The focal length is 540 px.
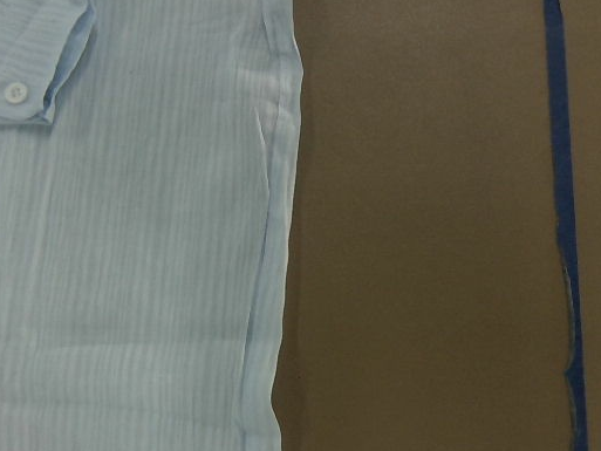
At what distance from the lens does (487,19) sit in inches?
11.54

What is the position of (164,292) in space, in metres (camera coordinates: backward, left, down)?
(-0.276, 0.070, 0.034)

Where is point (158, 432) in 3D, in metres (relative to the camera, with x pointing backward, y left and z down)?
(-0.265, 0.070, 0.103)

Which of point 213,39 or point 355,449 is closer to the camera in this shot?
point 355,449

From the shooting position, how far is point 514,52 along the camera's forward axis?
28.9 centimetres

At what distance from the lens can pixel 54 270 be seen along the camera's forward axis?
0.28 m

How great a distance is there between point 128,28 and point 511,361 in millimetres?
266

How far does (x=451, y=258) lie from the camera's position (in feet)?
0.90

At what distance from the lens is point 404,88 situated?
0.948 feet

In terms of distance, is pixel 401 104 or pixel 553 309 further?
pixel 401 104

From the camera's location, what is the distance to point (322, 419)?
26.3 centimetres

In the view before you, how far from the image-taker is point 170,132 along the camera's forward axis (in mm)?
289

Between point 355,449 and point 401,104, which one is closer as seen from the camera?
point 355,449

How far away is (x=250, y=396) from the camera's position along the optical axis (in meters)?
0.26

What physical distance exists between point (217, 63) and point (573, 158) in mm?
192

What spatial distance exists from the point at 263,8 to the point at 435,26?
9.3cm

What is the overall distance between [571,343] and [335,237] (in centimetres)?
12.5

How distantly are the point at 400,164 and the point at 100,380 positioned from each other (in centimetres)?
18.8

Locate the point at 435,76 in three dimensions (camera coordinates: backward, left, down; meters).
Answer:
(-0.289, -0.071, -0.079)

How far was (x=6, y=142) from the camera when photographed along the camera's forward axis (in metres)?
0.29

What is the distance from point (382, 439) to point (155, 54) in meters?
0.23
